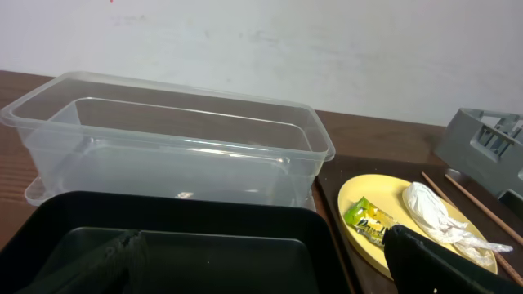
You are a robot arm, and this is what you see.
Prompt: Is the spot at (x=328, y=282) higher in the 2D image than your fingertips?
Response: no

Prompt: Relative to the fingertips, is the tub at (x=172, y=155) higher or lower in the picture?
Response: higher

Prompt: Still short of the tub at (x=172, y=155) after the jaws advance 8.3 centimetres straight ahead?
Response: yes

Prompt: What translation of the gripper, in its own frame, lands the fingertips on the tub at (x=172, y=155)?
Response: left by 0.092 metres, down by 0.054 metres and forward by 0.167 metres

